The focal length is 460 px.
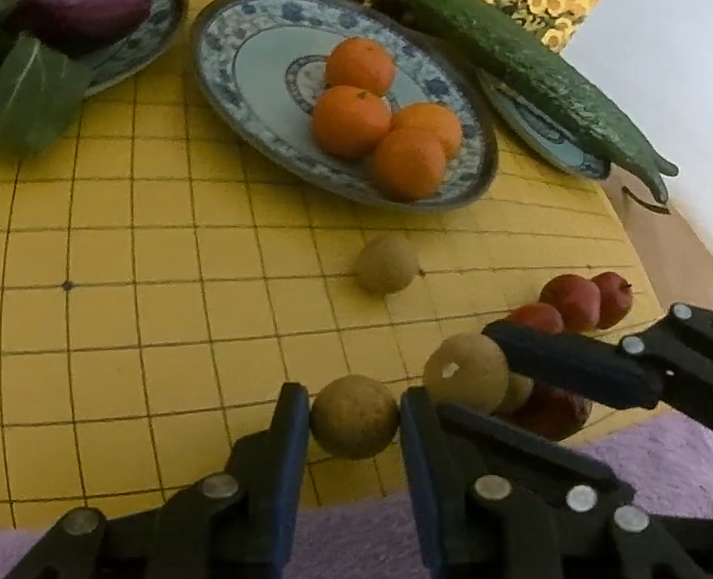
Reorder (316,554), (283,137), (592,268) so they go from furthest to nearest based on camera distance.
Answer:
(592,268)
(283,137)
(316,554)

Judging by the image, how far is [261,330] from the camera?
15.5 centimetres

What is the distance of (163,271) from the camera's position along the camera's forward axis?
14.8cm

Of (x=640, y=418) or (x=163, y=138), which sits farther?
(x=640, y=418)

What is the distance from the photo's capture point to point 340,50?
0.206 metres

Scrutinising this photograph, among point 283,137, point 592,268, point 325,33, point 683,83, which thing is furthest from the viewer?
point 683,83

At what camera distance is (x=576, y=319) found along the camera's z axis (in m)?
0.205

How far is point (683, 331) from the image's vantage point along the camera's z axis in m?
0.124

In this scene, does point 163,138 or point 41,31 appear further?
point 163,138

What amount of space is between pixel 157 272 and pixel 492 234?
6.63 inches

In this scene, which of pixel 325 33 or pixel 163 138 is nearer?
pixel 163 138

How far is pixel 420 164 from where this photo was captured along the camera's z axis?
0.179 metres

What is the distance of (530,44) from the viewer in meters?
0.283

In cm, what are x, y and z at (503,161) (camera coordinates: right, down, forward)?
(9.5, -8.2, 28.0)

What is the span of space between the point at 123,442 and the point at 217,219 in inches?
3.46

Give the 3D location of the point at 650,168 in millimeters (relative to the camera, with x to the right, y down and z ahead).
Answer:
(253, -102, 329)

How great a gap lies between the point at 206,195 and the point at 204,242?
0.071 feet

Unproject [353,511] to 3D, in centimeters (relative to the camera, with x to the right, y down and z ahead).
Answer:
(-0.1, 7.0, 13.4)

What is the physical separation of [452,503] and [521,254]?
0.623 ft

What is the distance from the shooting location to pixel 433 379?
0.132 m

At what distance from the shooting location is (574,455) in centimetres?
10.2

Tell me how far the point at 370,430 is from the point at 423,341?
7.2 centimetres

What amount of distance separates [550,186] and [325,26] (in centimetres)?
18.5
